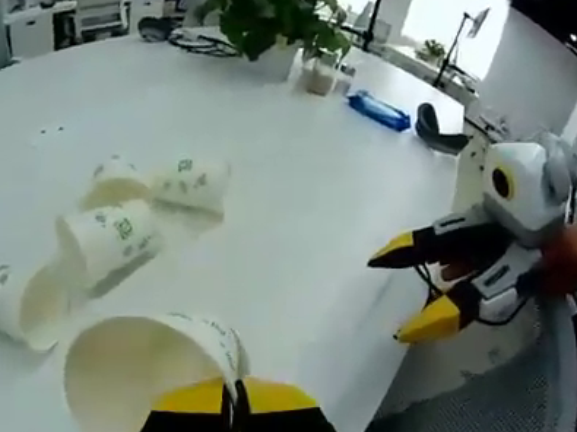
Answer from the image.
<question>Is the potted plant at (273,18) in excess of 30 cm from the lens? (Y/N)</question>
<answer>Y.</answer>
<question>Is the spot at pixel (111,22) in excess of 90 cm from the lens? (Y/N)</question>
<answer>Y.</answer>
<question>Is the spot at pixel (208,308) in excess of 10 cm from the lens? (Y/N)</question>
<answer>Y.</answer>
